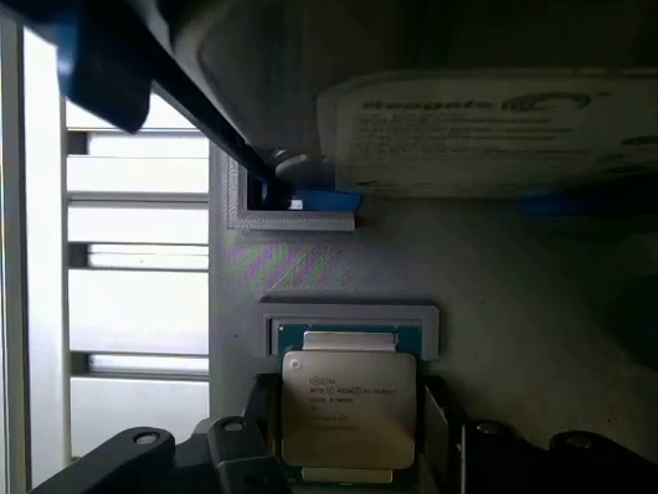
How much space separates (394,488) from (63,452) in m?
0.117

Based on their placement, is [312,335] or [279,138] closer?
[279,138]

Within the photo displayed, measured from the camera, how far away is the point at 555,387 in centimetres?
16.2

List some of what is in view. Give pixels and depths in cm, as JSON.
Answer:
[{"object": "cpu", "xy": [348, 408], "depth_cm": 14.3}]

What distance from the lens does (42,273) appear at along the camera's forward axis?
0.554 ft

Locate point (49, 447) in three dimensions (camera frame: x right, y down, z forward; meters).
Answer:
(-0.102, 0.073, 0.171)

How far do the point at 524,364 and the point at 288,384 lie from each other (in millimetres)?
78

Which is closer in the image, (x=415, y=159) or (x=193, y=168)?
(x=415, y=159)

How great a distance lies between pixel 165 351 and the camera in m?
0.169

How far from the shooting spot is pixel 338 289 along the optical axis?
16.0cm

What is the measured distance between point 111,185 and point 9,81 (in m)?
0.051

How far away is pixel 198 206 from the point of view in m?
0.166

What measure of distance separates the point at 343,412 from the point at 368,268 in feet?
0.150

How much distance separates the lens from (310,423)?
14.3 cm

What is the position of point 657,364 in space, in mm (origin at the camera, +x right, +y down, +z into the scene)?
(107, 38, 161)

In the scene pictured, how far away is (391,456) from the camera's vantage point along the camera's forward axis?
0.142 m

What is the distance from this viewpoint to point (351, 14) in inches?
1.28

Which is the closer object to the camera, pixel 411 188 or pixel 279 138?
pixel 279 138
